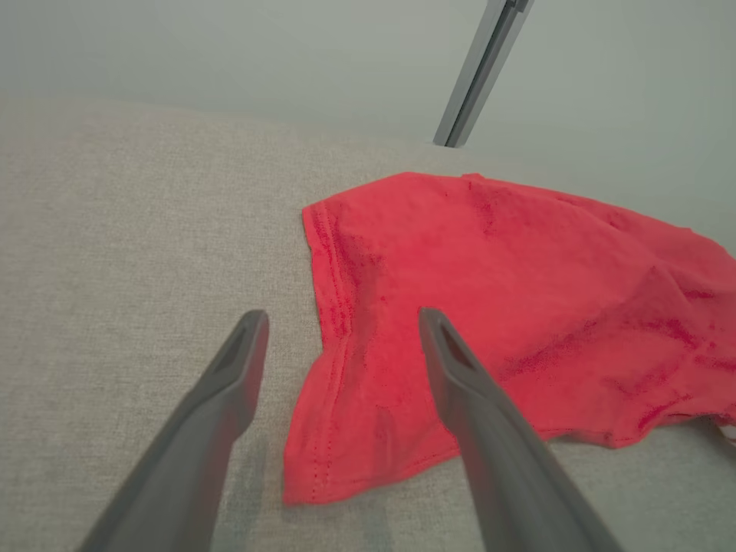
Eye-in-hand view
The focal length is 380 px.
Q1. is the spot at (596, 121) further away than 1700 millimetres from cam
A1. no

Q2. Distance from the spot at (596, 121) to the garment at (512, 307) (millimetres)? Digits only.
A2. 752

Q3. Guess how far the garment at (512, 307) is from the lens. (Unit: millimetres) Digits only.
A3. 196

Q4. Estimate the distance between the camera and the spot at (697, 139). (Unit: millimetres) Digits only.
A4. 824

